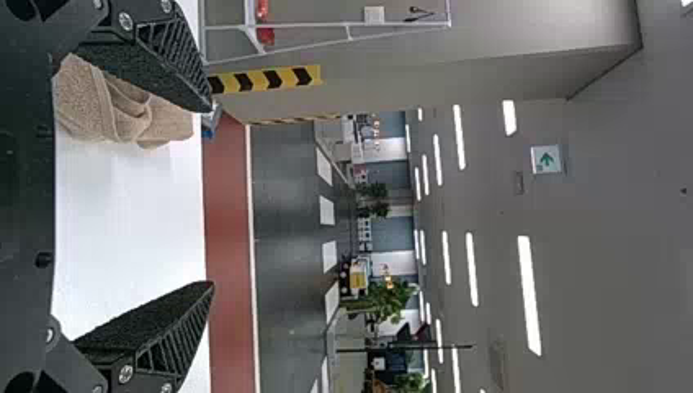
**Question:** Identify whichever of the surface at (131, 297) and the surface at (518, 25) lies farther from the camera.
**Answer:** the surface at (518, 25)

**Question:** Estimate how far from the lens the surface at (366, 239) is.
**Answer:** ~10.37 m

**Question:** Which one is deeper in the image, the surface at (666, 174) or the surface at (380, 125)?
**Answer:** the surface at (380, 125)

